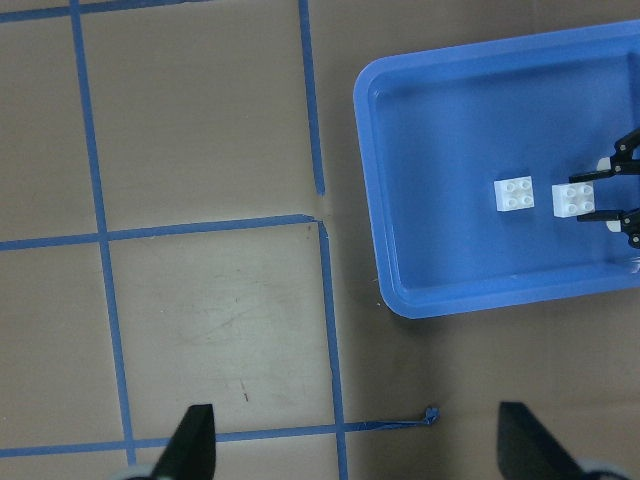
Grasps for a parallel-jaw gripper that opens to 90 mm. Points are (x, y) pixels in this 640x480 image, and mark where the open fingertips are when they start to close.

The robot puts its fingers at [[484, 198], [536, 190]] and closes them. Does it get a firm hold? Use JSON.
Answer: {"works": true}

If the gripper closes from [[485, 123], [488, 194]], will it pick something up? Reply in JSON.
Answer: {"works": false, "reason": "finger_hits_object"}

